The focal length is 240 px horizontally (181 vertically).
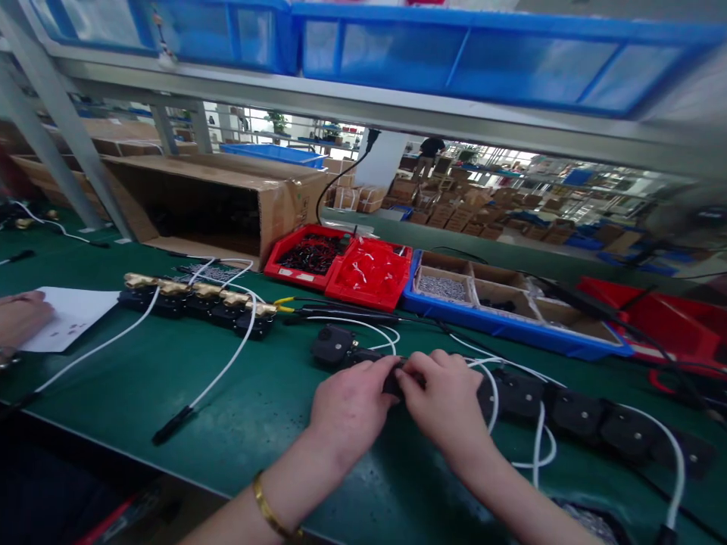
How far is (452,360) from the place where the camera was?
315mm

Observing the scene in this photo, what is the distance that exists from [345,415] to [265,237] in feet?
1.47

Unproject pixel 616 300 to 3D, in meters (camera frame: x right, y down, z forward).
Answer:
(0.578, 0.084, 0.607)

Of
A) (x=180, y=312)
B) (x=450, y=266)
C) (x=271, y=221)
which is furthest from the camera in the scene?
(x=450, y=266)

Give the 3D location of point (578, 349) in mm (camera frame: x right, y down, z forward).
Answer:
(424, 203, 518)

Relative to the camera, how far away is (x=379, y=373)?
0.28 m

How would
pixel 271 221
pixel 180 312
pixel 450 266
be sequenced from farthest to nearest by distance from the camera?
pixel 450 266 → pixel 271 221 → pixel 180 312

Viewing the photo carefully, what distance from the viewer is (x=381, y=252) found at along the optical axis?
1.922ft

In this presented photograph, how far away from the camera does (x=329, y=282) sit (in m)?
0.51

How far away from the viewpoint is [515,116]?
0.31 m

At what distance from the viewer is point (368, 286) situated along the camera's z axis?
517 millimetres

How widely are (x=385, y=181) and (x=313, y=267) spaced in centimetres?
352.0

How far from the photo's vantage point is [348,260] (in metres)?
0.53

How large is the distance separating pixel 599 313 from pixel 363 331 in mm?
526

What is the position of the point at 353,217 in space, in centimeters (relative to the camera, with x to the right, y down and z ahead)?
(-5.1, -33.6, 108.5)

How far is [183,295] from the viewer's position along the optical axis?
39.7 cm

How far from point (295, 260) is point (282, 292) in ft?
0.36

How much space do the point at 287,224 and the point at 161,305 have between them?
35.0cm

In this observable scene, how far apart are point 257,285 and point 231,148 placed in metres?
0.63

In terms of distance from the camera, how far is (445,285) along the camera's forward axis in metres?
0.61

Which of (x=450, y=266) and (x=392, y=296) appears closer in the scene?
(x=392, y=296)
